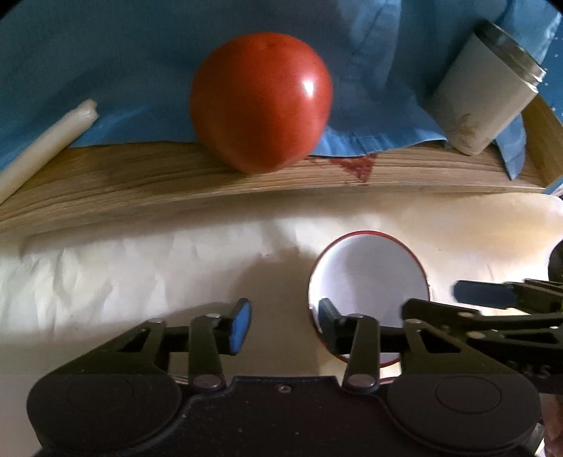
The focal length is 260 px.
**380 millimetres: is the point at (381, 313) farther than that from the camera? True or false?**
False.

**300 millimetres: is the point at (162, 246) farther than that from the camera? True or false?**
False.

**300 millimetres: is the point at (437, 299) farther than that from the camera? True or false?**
False.

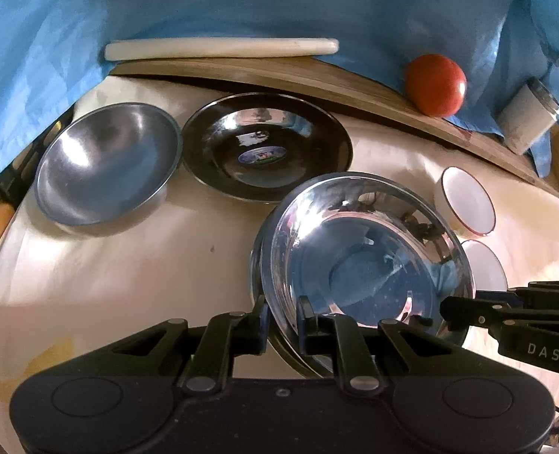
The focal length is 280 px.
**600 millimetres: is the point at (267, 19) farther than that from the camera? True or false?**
False.

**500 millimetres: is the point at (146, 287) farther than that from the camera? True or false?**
False.

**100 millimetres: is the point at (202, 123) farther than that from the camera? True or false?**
True.

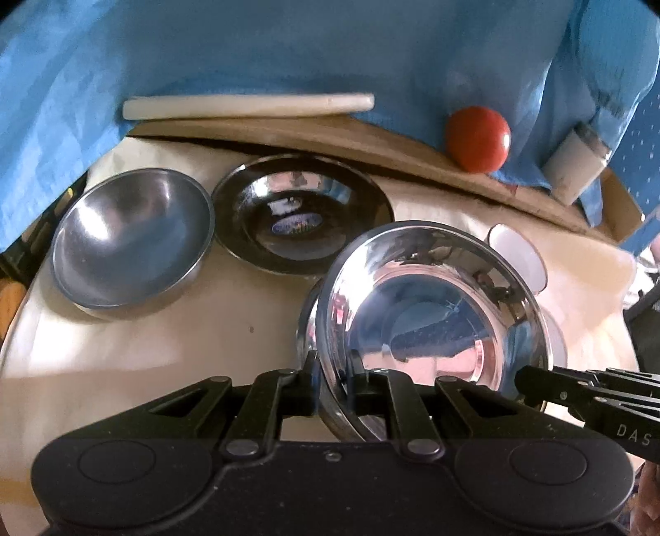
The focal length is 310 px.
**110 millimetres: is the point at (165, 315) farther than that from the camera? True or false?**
True.

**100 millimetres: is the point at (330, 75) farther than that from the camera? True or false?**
True.

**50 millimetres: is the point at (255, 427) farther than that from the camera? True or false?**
True.

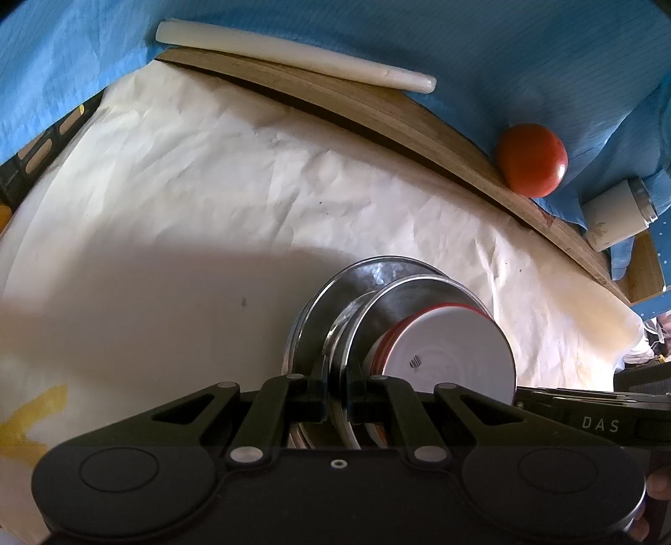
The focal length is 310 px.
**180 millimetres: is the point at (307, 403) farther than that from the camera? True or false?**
False.

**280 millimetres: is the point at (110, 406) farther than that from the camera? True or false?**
False.

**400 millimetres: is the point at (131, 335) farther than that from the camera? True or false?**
False.

